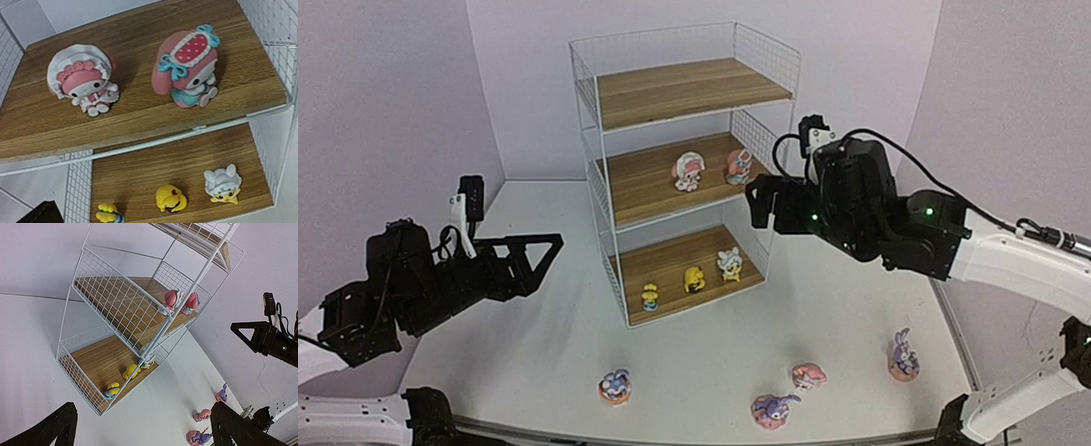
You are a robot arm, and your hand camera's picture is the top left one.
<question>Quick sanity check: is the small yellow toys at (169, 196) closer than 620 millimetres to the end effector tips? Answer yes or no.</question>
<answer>Yes.</answer>
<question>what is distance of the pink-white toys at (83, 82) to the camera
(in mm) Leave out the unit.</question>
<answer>197</answer>
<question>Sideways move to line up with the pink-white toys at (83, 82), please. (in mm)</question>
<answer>left: 70</answer>
